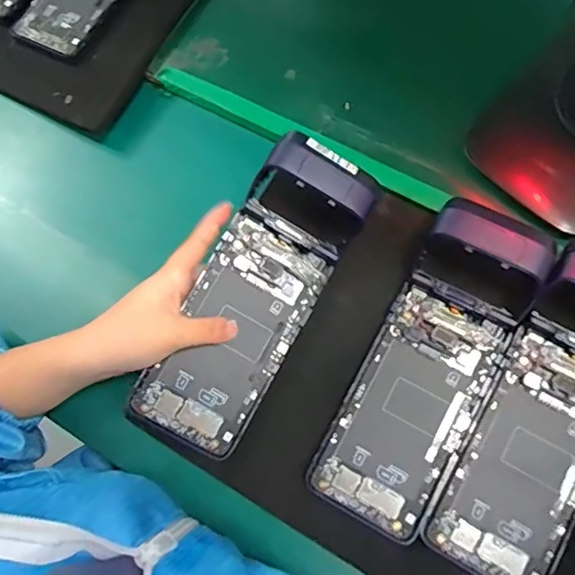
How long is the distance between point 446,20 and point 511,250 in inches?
9.20

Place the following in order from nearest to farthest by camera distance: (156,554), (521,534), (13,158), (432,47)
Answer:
(156,554)
(521,534)
(432,47)
(13,158)

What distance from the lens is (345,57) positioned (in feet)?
1.55

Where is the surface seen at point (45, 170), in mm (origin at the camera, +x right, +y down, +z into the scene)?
(-355, -171, 812)

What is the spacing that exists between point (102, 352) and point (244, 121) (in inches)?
8.94

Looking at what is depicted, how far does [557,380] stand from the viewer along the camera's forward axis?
14.41 inches

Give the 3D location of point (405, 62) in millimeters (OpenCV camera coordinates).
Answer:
(98, -188, 462)

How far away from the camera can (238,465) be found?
38.1 cm

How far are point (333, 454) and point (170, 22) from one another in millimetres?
385

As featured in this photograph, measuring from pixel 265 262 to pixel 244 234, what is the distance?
0.084 ft

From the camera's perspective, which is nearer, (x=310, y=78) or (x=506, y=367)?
(x=506, y=367)

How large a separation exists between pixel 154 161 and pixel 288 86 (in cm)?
44.0

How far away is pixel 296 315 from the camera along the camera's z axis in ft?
1.30

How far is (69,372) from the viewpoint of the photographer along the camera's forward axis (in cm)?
36.2

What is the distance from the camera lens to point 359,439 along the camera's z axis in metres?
0.37

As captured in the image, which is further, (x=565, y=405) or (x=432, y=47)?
(x=432, y=47)

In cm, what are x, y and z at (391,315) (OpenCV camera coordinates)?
(7.3, 2.0, 39.2)

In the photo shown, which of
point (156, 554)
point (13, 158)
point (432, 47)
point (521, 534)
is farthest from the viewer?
point (13, 158)

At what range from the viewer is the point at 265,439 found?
388 millimetres

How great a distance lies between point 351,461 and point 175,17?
39.7 centimetres

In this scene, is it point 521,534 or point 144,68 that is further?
point 144,68

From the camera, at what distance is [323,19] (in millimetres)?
489

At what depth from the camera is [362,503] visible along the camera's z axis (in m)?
0.36
